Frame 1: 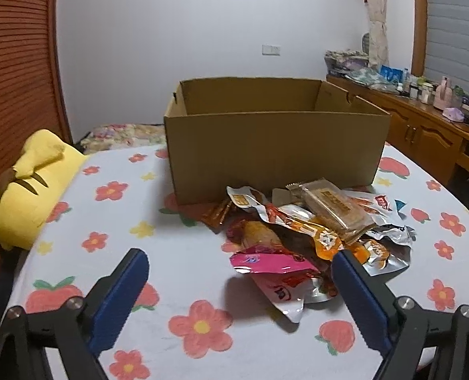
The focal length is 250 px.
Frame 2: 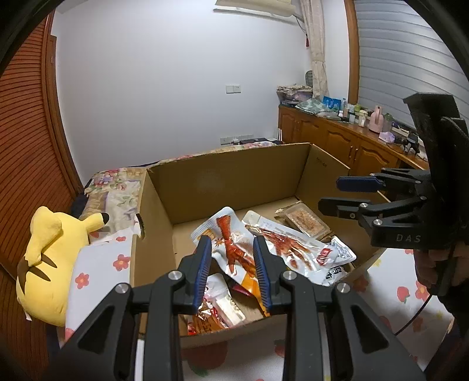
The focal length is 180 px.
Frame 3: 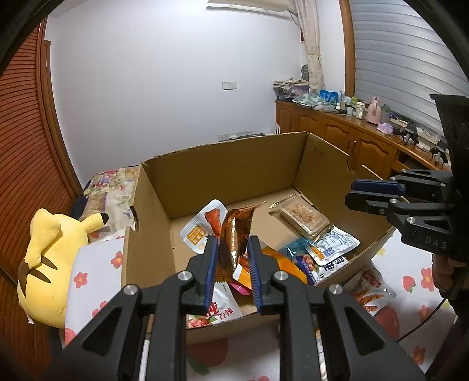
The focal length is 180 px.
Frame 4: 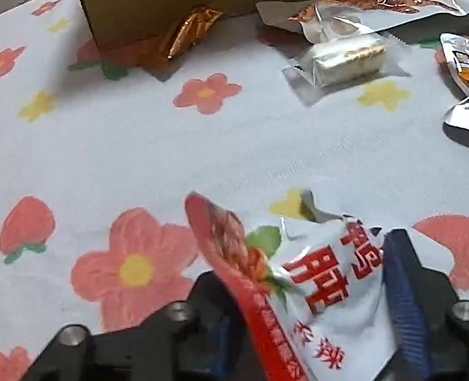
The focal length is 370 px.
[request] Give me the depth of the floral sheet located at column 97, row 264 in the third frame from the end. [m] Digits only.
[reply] 0.242
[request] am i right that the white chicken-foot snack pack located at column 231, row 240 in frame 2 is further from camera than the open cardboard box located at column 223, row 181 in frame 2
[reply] No
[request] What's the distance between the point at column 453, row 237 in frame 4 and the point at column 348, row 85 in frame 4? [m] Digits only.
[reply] 0.099
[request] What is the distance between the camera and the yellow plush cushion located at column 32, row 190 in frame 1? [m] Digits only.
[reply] 0.446
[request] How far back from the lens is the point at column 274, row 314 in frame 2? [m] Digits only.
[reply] 0.067
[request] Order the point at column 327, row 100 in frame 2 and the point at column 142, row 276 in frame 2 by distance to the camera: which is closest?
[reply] point at column 142, row 276 in frame 2
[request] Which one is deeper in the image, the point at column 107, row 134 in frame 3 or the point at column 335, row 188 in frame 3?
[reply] point at column 107, row 134 in frame 3
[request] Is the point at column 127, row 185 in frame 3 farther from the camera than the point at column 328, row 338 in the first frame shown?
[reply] Yes
